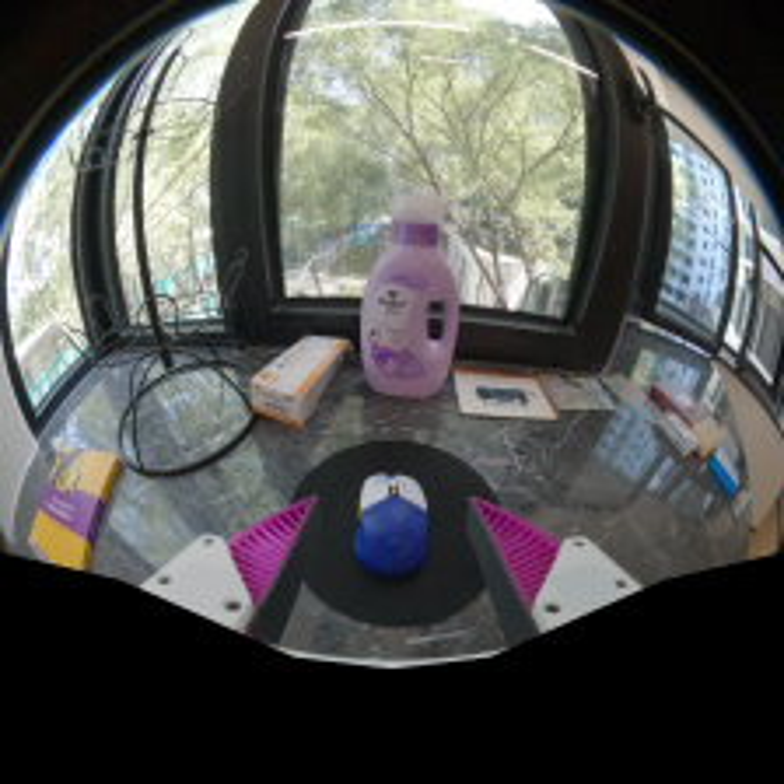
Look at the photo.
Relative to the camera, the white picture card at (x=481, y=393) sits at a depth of 451mm.
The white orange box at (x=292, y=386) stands 55mm high.
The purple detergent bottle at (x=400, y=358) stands 260mm high.
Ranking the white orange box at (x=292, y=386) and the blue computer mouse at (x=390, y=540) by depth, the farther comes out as the white orange box.
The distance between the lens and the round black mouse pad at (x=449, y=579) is 229mm.
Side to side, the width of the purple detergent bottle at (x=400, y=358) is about 113mm.
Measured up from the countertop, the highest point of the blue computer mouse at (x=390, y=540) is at 42mm.
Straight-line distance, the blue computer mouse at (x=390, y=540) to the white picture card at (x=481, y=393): 288mm.
